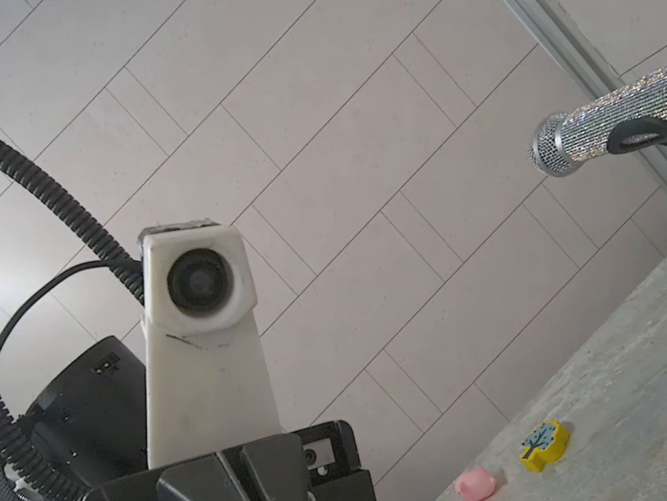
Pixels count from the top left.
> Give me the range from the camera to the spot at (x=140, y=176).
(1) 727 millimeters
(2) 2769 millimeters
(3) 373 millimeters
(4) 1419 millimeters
(1)
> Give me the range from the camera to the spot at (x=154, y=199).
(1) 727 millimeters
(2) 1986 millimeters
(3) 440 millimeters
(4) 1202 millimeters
(1)
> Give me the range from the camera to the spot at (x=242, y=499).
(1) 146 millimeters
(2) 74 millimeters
(1)
